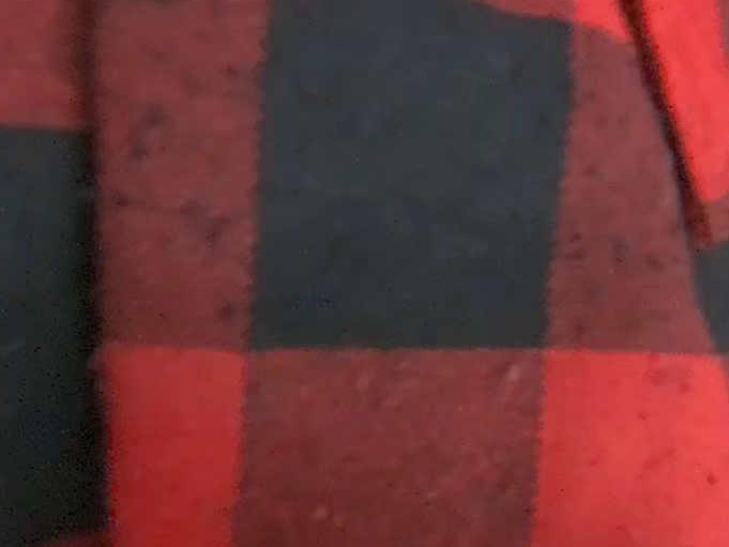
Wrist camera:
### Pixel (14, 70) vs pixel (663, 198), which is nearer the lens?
pixel (14, 70)

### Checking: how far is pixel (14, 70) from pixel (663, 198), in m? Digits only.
0.07

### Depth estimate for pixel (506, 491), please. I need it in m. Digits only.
0.08

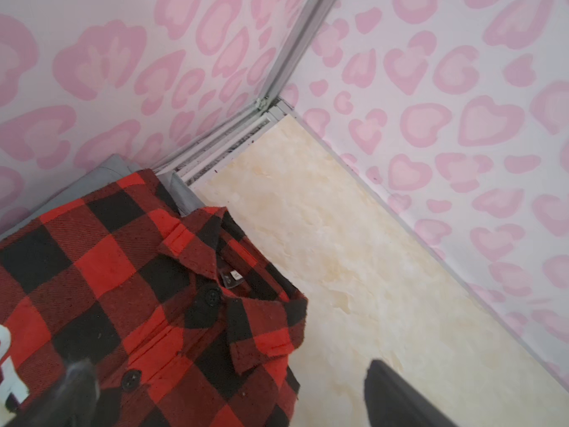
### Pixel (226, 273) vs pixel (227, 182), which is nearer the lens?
pixel (226, 273)

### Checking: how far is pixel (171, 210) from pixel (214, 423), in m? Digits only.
0.18

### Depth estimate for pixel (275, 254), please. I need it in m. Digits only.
0.43

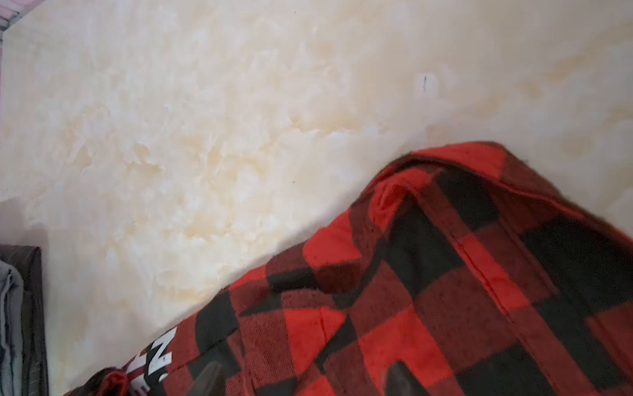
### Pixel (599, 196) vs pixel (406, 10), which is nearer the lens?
pixel (599, 196)

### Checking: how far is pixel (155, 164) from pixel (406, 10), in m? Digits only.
0.24

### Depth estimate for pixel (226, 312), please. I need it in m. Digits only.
0.21

